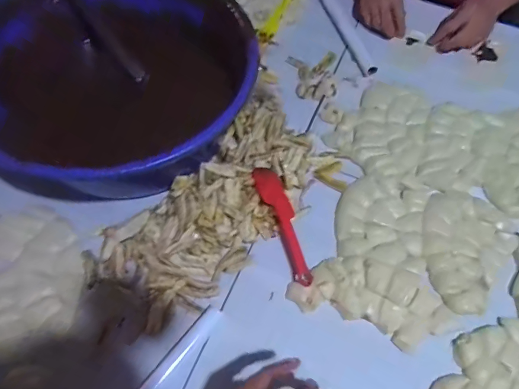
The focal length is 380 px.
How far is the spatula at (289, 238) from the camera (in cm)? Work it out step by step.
Edge pixels: (261, 167), (310, 284)
Physical size: about 18.9 cm
Apparent size = sqrt((310 - 261)^2 + (284 - 167)^2) = 127 px
Depth = focal length * physical size / apparent size = 380 * 18.9 / 127 = 56.6 cm
